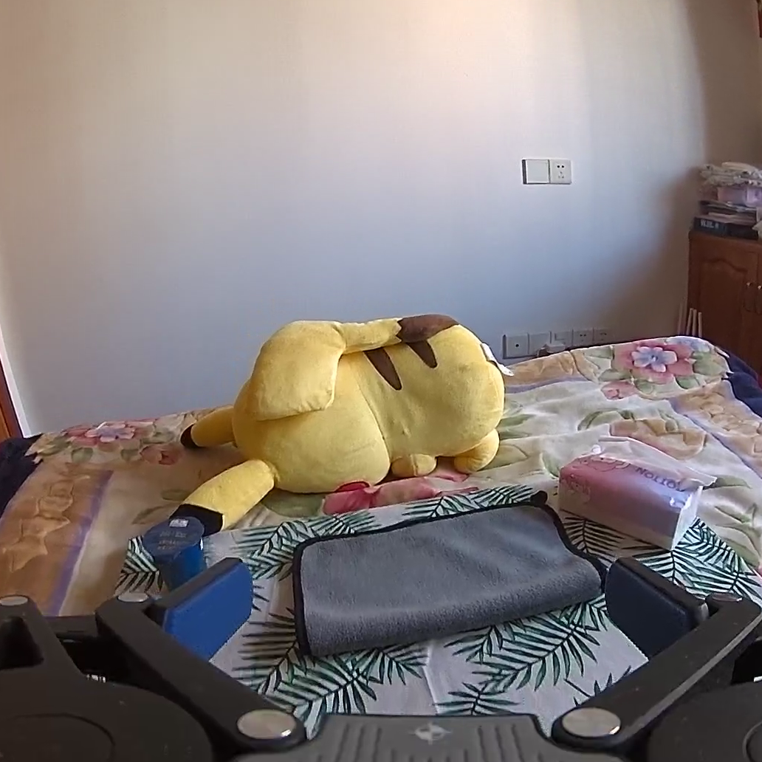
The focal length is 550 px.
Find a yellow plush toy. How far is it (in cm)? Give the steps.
Position in the image: (335, 405)
Endpoints: (309, 321), (346, 483)
Size in pixels = √((346 − 309)² + (483 − 321)²) = 166 px
True size ≈ 21.7 cm
Distance from the camera = focal length × true size / size in pixels = 550 × 21.7 / 166 = 71.9 cm
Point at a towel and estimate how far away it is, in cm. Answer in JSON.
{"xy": [413, 582], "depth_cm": 50.7}
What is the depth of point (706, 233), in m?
1.64
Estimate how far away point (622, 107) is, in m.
1.51
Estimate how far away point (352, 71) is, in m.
1.33
